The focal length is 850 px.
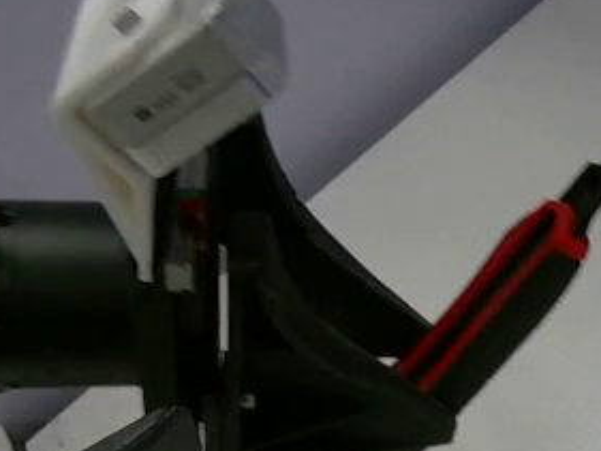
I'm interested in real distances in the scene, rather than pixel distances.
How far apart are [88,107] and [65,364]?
0.088m

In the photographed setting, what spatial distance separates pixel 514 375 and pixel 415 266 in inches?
5.34

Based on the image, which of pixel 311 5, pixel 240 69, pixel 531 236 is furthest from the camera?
pixel 311 5

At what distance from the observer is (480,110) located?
72.4 cm

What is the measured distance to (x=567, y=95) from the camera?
0.683 m

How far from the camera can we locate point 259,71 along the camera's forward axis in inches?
7.28

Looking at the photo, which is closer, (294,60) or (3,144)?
(3,144)

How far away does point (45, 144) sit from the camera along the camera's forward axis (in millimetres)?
664

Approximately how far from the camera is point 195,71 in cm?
18.3

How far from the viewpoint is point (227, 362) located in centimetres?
24.1

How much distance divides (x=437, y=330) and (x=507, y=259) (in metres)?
0.038

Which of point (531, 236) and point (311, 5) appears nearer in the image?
point (531, 236)

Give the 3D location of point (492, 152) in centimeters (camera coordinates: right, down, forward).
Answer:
(15.8, -5.9, 68.2)

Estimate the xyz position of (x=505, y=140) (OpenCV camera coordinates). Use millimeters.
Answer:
(169, -70, 685)

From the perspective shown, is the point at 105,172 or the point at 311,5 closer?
the point at 105,172

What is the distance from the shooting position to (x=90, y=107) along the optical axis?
0.615 ft

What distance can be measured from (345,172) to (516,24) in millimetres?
211

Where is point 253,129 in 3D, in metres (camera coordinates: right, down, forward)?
(-0.013, -0.028, 0.254)

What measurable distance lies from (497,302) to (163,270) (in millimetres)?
108

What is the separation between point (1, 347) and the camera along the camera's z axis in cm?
23.9

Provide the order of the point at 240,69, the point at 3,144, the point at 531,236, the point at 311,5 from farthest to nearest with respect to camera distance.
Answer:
the point at 311,5 > the point at 3,144 > the point at 531,236 > the point at 240,69

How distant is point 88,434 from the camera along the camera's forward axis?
2.293 ft
